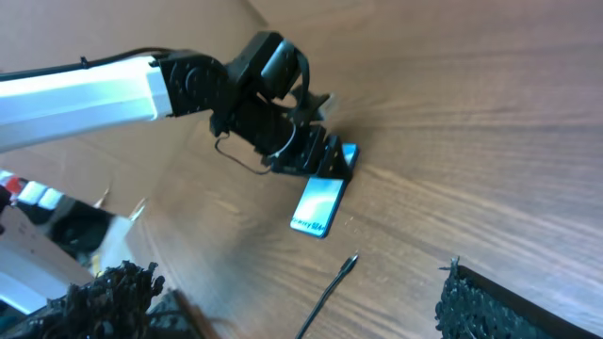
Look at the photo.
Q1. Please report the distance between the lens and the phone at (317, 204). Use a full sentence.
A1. From the viewpoint of this photo, the phone at (317, 204) is 47.6 centimetres away.

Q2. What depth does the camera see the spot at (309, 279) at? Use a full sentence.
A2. Measured from the camera, the spot at (309, 279) is 43.5 centimetres away.

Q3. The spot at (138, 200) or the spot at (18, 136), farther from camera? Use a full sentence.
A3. Of the pair the spot at (138, 200) and the spot at (18, 136), the one farther out is the spot at (138, 200).

